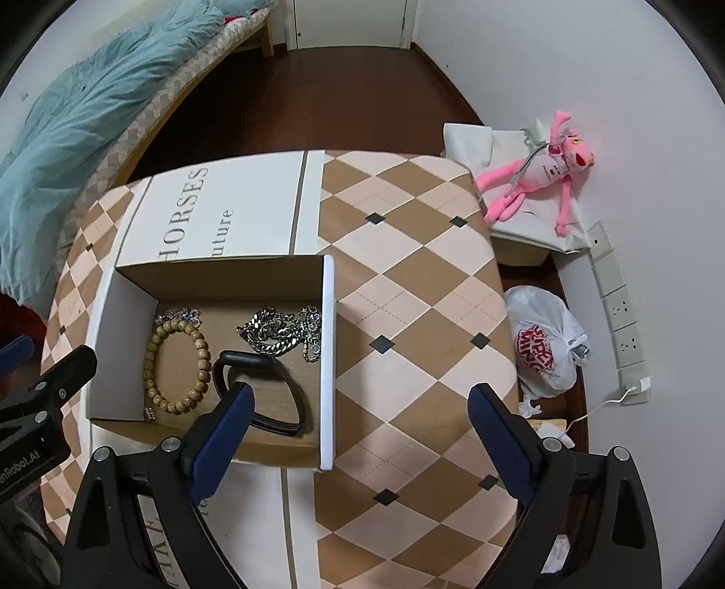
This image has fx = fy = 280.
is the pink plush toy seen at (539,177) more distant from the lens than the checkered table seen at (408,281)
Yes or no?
Yes
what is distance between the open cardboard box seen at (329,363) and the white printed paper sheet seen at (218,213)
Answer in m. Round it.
About 0.22m
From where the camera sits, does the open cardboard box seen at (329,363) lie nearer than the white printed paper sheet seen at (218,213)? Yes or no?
Yes
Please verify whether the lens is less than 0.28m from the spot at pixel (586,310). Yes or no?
No
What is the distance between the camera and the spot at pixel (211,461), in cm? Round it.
About 7cm
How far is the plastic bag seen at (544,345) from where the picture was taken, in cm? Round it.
About 48cm
